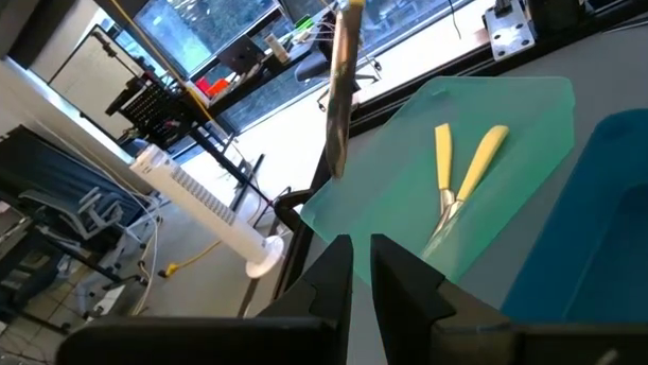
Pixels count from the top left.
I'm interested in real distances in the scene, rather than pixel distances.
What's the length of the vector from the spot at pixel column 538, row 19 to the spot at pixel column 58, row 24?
436 cm
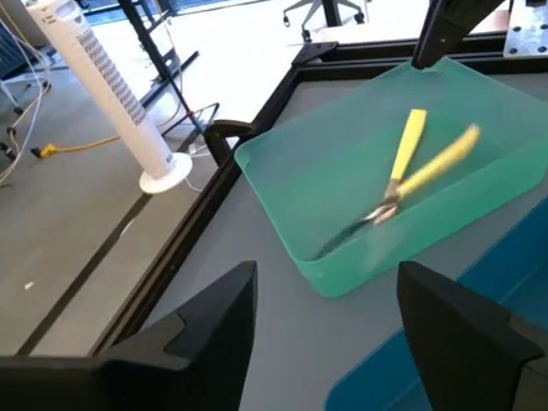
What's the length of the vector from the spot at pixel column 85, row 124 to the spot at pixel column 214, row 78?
96 cm
